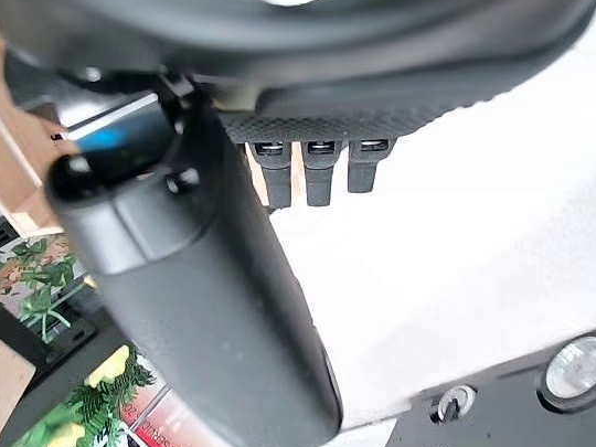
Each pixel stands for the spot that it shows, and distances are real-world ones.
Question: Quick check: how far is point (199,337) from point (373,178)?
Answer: 0.13 m

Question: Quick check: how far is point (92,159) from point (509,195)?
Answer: 0.74 m

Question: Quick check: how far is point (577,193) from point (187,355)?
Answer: 0.72 m

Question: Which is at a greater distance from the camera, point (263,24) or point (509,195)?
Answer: point (509,195)

